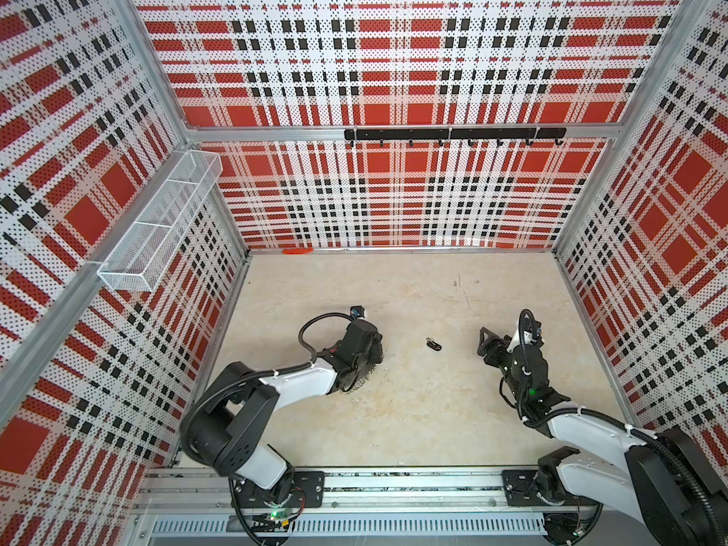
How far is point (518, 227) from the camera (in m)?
1.23
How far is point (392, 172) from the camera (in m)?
1.05
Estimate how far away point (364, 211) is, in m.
1.18
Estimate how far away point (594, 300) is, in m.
1.09
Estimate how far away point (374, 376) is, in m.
0.93
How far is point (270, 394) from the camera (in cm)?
46.4
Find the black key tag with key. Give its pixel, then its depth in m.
(431, 343), 0.989 m
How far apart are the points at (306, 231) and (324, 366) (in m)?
0.73
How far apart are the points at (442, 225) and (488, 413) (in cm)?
66.9
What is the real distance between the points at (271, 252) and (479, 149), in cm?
83.2
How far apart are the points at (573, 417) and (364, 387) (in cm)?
50.9
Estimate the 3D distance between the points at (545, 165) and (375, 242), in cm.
63.1
